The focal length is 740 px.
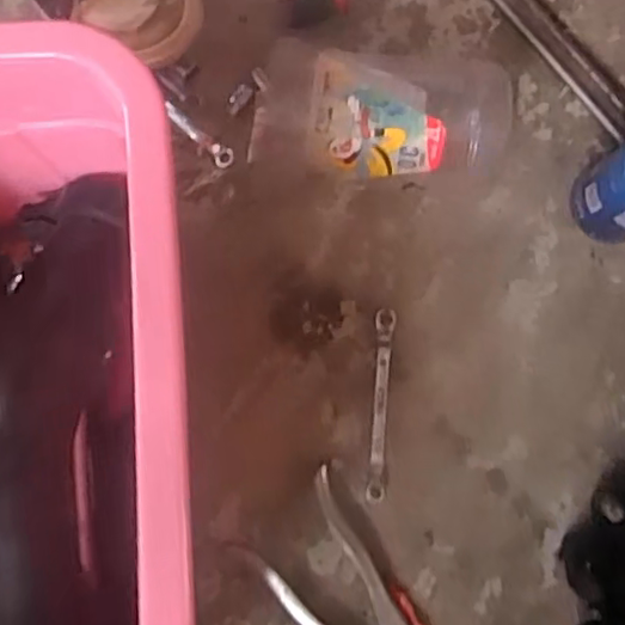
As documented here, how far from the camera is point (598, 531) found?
1.920 ft

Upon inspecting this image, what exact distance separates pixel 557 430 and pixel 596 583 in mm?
105

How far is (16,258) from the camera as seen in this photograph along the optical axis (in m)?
0.539

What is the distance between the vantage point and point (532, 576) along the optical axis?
601mm

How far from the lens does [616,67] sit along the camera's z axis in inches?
24.50

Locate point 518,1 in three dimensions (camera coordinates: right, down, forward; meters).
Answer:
(0.183, -0.276, 0.616)

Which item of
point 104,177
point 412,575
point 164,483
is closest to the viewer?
point 164,483

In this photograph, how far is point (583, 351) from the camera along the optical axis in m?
0.614

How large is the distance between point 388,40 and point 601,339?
310 millimetres

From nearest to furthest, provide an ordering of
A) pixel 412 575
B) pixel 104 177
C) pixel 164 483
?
pixel 164 483 < pixel 104 177 < pixel 412 575

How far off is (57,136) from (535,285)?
0.393m

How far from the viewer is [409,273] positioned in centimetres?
60.9

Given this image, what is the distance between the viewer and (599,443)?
0.608 meters

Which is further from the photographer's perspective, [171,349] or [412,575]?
[412,575]

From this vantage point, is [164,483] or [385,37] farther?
[385,37]

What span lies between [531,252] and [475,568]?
24.4cm

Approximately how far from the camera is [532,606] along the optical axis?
60.1 cm

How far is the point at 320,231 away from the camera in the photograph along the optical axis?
61.3 centimetres

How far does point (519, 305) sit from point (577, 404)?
8.7 cm

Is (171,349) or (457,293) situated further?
(457,293)

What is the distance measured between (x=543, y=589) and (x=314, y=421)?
0.207 metres

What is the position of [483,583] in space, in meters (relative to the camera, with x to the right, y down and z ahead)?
(0.127, 0.193, 0.598)

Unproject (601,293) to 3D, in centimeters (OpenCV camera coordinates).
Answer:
(23.9, -2.0, 61.9)
